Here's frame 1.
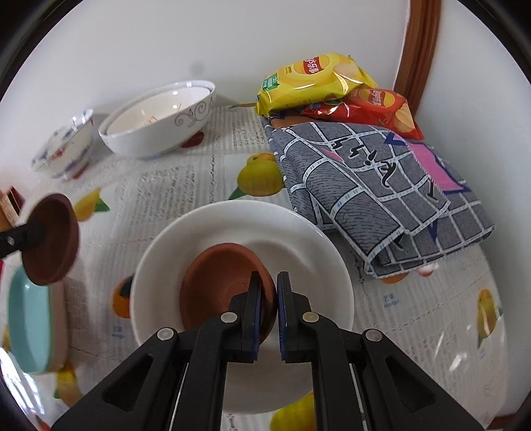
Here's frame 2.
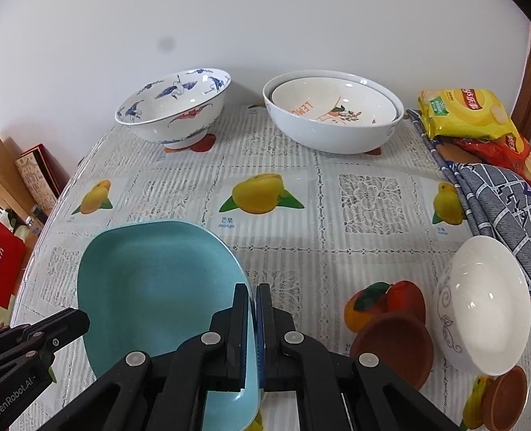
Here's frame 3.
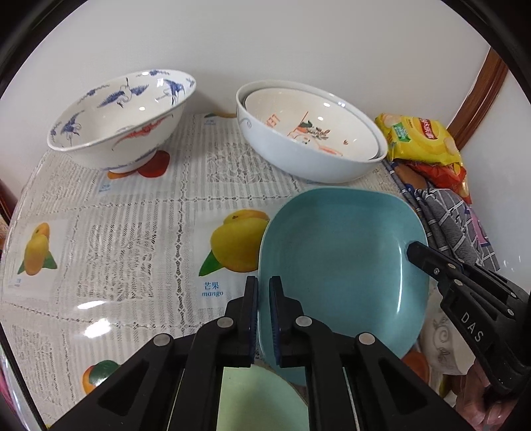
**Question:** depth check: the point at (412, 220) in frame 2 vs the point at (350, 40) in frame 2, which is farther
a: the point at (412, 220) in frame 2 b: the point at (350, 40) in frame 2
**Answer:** b: the point at (350, 40) in frame 2

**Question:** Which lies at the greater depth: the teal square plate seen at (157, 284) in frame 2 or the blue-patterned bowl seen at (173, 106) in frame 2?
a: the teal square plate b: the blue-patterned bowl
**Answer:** b: the blue-patterned bowl

